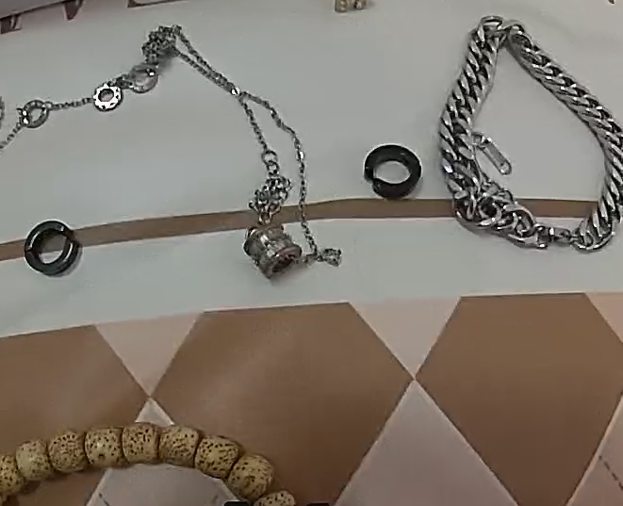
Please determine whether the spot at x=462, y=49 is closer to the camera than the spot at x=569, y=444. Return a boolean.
False

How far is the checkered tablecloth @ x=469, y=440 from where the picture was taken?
Roughly 0.098 metres.

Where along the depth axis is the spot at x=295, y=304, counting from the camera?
About 0.104 metres from the camera.

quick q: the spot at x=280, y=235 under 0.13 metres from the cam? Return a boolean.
True

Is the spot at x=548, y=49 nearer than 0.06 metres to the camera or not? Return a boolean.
False

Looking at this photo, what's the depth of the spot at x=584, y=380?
Around 0.102 metres.

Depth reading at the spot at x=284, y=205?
The depth is 0.109 metres.

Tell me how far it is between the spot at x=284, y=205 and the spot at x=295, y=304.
Around 0.019 metres, point to point.

